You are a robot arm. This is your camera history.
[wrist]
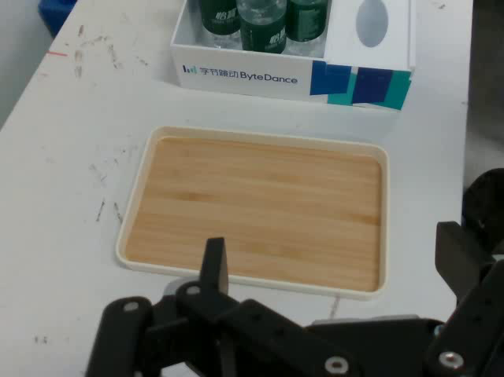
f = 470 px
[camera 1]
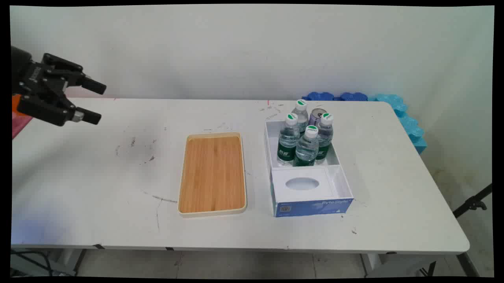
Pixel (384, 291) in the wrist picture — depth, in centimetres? About 51.3 cm from the camera.
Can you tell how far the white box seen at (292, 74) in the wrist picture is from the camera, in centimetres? The depth is 60.4 cm.
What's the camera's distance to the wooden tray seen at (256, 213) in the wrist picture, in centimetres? It's roughly 56.2 cm from the lens.
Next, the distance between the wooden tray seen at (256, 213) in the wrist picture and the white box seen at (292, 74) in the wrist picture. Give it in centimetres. It comes to 18.4 cm.
